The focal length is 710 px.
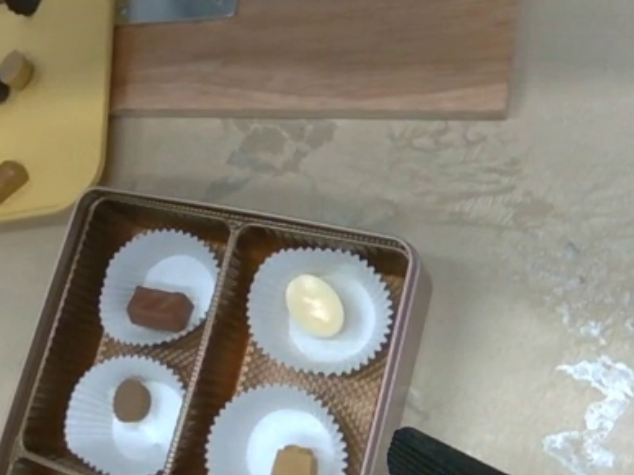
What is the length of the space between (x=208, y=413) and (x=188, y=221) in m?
0.109

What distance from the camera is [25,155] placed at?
476 mm

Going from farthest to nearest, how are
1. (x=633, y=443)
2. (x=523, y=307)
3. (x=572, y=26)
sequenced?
(x=572, y=26) → (x=523, y=307) → (x=633, y=443)

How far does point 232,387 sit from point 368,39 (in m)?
0.220

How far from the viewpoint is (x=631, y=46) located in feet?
1.334

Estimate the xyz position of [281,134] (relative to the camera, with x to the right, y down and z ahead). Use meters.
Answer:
(-0.024, -0.064, 0.446)

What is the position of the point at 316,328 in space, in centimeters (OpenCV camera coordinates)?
(-0.2, 5.0, 38.8)

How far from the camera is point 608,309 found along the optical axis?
14.62 inches

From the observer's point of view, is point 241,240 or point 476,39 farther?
point 476,39

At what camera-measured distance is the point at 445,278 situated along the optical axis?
0.396 meters

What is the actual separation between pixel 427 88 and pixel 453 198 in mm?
65

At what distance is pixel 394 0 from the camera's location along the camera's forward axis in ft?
1.441

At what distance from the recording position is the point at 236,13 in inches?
18.39

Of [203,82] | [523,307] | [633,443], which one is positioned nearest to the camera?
[633,443]

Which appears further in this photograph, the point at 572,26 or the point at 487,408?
the point at 572,26

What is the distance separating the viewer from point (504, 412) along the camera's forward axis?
369 millimetres

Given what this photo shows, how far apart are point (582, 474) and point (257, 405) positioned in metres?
0.159

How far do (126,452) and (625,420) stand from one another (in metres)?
0.259

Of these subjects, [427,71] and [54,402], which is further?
[427,71]

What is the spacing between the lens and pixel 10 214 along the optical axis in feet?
1.494

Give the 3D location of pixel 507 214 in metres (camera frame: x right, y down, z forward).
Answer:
(0.098, -0.012, 0.397)

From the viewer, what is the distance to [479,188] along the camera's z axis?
405mm

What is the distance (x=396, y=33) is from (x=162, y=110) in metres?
0.155
